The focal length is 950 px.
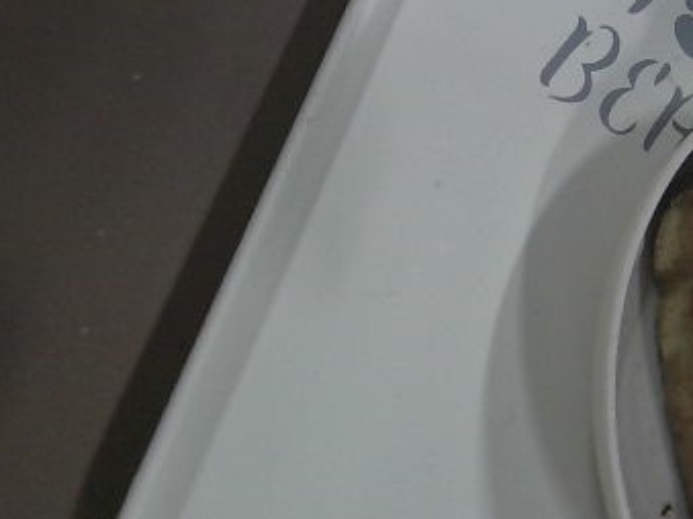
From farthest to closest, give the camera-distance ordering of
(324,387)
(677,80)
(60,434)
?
(677,80), (324,387), (60,434)

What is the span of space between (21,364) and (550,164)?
0.146 metres

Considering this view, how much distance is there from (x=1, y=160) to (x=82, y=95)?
23 millimetres

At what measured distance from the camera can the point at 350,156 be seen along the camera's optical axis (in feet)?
0.786

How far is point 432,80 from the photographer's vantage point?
0.250 m

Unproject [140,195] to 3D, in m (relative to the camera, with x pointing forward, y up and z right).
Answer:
(0.220, 0.015, -0.047)

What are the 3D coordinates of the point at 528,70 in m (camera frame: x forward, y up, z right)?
(0.263, 0.053, 0.051)

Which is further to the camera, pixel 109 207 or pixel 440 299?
pixel 440 299

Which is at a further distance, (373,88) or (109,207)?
(373,88)

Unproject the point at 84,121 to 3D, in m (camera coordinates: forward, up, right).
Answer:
(0.216, 0.031, -0.058)

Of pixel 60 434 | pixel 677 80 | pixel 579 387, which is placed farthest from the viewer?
pixel 677 80

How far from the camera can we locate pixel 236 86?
230 mm

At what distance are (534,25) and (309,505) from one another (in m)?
0.143

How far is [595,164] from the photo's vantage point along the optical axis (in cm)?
27.1

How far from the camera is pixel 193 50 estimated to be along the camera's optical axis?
0.741ft

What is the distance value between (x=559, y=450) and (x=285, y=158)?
110 mm

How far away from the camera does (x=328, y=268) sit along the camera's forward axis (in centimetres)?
23.6

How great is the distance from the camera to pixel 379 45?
0.799ft

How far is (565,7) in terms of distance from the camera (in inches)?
10.58

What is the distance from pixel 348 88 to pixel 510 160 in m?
0.051

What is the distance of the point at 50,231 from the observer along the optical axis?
21.2 cm
